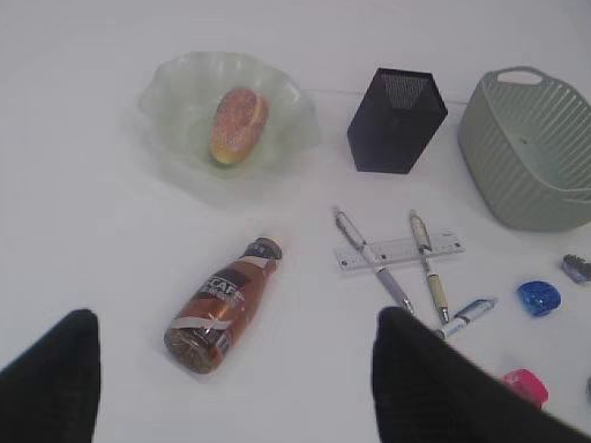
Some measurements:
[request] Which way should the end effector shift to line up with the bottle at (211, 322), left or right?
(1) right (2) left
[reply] 2
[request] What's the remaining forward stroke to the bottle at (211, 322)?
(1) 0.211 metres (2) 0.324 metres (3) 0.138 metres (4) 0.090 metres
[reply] 2
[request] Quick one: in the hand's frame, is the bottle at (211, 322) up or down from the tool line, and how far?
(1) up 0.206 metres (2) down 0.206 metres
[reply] 2
